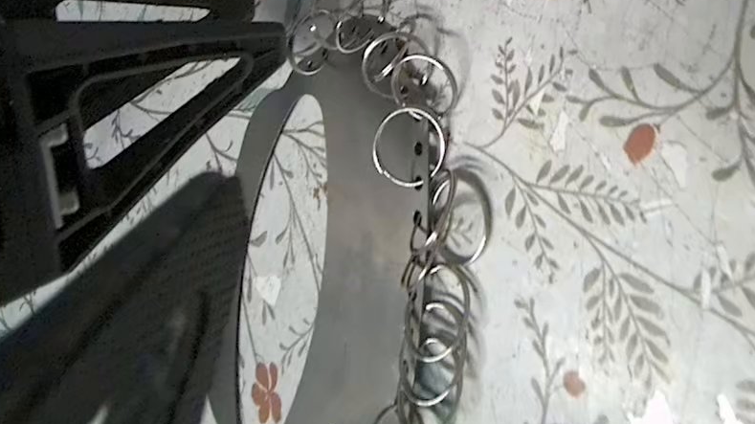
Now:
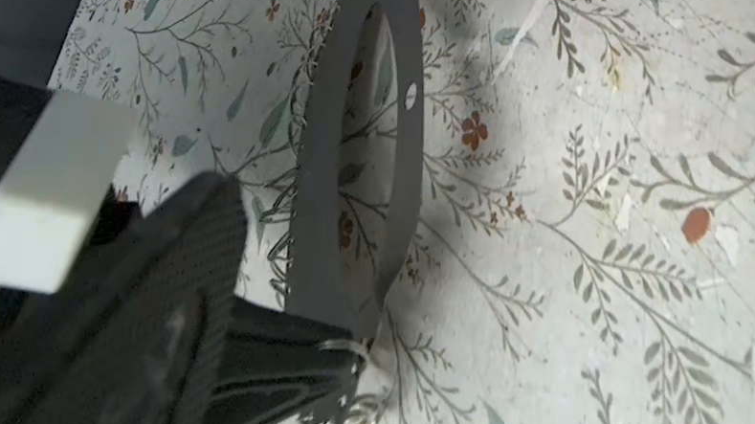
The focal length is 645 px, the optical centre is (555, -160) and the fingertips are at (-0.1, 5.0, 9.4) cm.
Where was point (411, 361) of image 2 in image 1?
[330, 289]
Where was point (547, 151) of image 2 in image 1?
[474, 67]
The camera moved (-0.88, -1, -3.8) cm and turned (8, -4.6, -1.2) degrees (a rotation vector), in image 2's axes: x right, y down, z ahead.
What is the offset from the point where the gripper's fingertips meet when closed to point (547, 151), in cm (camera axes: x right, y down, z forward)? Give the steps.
Match in image 1: (474, 67)
Lens distortion: small
Without the rotation = (474, 67) rotated by (-8, 4.6, 1.2) degrees = (517, 171)
Shift in x = 517 − 547 = -30 px
Pixels from centre = 517 − 555 = -38 px
Depth = (focal length × move right − pixels from centre × move ahead) / shift = (645 × (-0.88) − (-38) × (-3.8)) / (-30) = (-567.6 − 144.4) / (-30) = -712 / (-30) = 23.7 cm
Right of the camera ≈ -0.3 cm
Down from the camera ≈ 10.7 cm
Offset = (right, down, depth) − fingertips = (-0.3, 10.7, 23.7) − (-0.1, 5.0, 9.4) = (-0.2, 5.7, 14.3) cm
Would closing now pinch that exact spot? no
